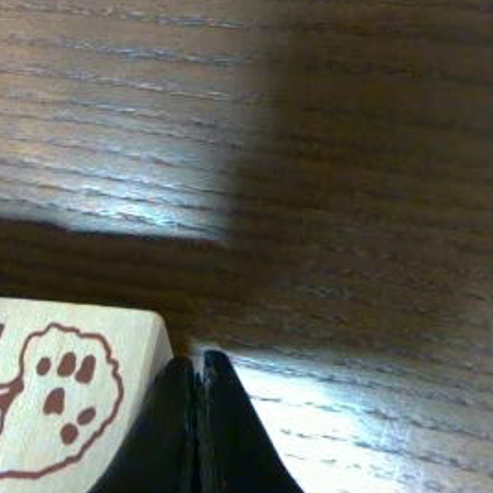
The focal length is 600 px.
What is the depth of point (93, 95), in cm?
10.2
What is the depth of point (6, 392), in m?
0.092
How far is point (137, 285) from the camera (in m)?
0.106
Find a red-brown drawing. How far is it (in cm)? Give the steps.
Position in the image: (63, 390)
Edges: (32, 333), (32, 477)
Apparent size = 477 − 333 = 144 px
Real size ≈ 2.2 cm
Depth = focal length × real size ÷ apparent size = 600 × 2.2 ÷ 144 = 9.2 cm
